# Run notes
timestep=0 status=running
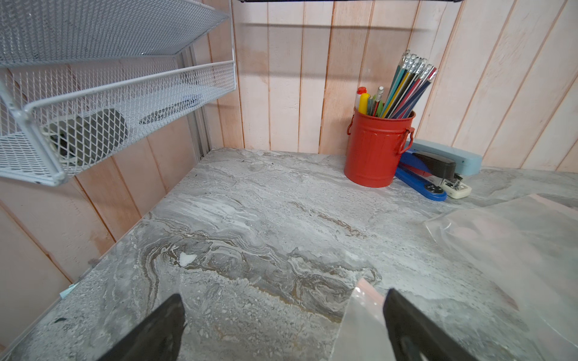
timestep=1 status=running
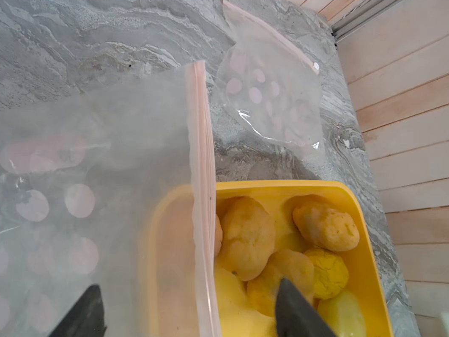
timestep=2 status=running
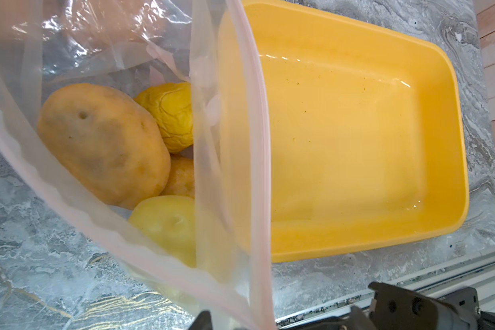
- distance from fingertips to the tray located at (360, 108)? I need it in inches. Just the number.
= 13.8
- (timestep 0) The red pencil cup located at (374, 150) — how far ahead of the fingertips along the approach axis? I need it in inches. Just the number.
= 9.5
